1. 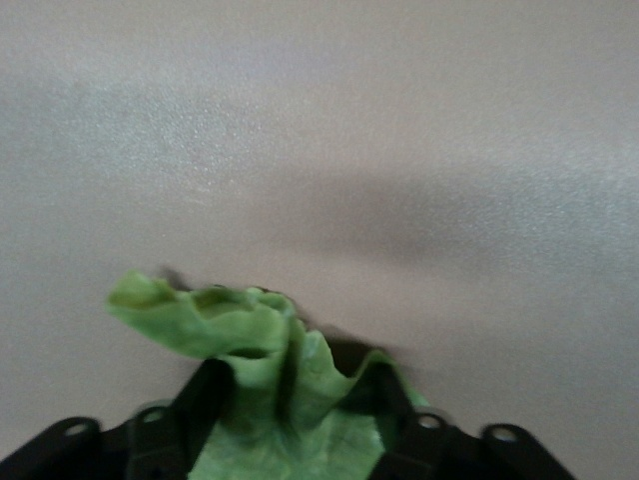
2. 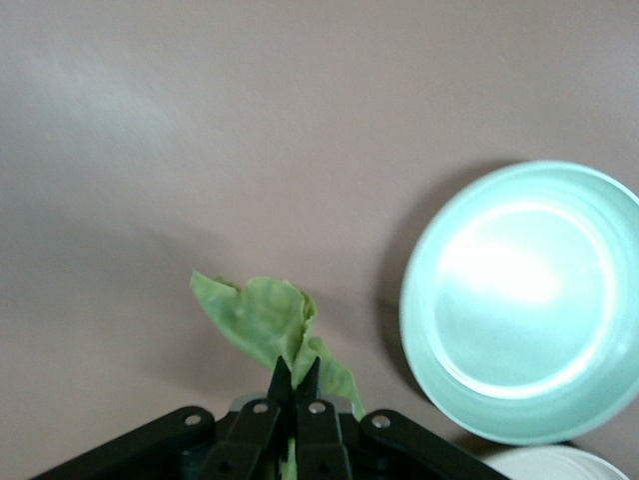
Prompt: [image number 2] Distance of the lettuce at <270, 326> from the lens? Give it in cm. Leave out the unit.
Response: 15.1

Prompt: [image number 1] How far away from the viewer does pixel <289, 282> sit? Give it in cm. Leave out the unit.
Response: 14.6

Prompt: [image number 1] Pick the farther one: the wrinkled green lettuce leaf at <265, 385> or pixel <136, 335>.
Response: pixel <136, 335>

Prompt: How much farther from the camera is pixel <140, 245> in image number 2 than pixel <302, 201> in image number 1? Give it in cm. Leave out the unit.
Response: 12.1

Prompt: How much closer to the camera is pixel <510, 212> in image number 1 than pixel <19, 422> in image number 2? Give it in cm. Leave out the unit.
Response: 12.8

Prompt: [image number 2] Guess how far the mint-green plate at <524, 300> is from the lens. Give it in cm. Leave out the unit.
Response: 28.4

